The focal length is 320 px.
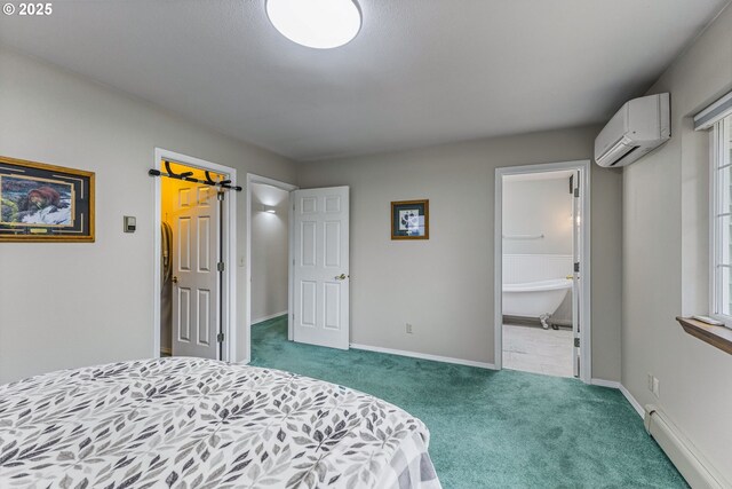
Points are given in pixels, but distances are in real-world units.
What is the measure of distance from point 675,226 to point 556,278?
3.82 metres

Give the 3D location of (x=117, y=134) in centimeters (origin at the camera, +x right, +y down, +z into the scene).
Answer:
(-181, -80, 229)

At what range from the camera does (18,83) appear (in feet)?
5.99

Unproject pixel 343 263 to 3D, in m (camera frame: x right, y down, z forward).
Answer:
(-0.28, 0.24, 3.96)

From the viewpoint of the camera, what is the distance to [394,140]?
3389 mm

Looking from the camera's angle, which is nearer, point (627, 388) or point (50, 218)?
point (50, 218)

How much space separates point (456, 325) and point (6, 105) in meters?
3.83

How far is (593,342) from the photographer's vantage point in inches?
114

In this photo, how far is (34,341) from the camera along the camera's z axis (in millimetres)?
1868

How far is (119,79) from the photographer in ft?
7.04

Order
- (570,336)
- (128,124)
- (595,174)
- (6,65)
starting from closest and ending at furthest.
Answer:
(6,65), (128,124), (595,174), (570,336)

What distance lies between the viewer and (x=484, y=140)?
10.9 ft

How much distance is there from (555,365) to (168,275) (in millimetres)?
4403

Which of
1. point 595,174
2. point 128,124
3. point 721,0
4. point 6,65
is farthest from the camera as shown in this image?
point 595,174

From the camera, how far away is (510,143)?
323 centimetres

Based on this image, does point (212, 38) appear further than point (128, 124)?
No

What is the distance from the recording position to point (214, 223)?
3.27m

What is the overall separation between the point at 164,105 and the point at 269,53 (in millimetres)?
1281

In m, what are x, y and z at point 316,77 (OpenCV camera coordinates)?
(-0.33, -1.12, 2.12)

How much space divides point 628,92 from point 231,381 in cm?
313

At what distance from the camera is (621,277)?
2.80 metres

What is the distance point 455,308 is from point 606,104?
224 cm

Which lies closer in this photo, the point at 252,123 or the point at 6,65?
the point at 6,65
